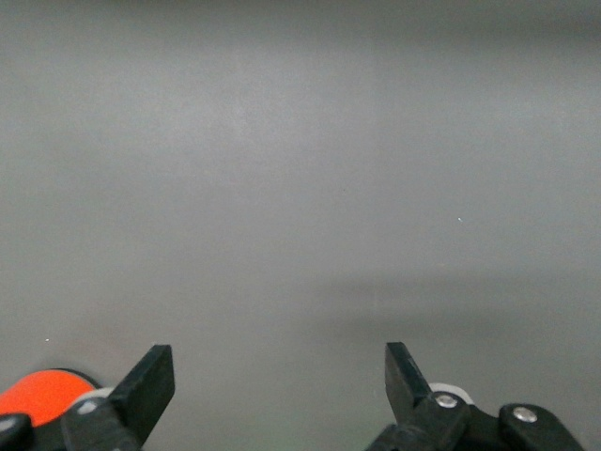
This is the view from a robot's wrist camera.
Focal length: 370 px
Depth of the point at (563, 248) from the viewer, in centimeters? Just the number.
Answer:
58.4
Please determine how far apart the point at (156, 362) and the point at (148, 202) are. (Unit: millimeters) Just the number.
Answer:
499
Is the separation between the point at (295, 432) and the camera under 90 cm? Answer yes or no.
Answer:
yes
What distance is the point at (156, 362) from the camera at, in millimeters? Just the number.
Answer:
136
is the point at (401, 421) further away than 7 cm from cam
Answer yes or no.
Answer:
yes
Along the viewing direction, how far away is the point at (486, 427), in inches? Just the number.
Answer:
4.0
